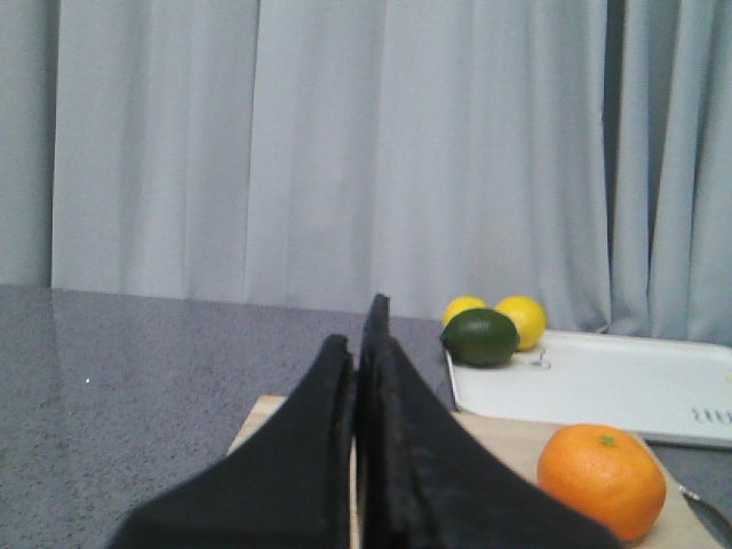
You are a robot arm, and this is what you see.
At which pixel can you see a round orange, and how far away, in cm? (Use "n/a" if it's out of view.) (601, 478), 33.6 cm
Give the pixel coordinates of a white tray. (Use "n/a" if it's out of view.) (595, 383)
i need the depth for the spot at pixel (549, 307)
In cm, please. 82.0 cm
